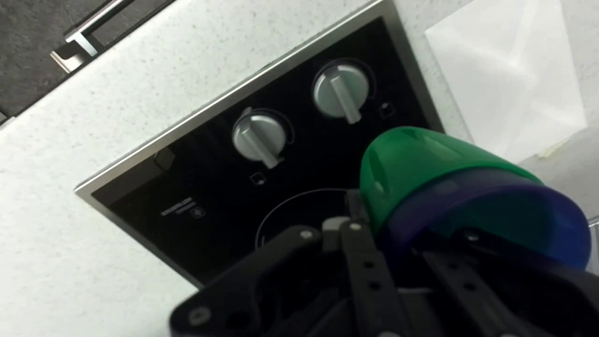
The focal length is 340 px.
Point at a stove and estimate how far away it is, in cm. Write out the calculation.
Location: (246, 172)
Endpoints: (141, 243), (418, 68)
Apparent size = √((418 − 141)² + (243 − 68)²) = 328 px
Real size ≈ 30.0 cm
Depth = focal length × real size / apparent size = 340 × 30.0 / 328 = 31.1 cm
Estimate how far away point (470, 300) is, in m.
0.08
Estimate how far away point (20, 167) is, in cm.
28.9
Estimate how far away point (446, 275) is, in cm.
9.3
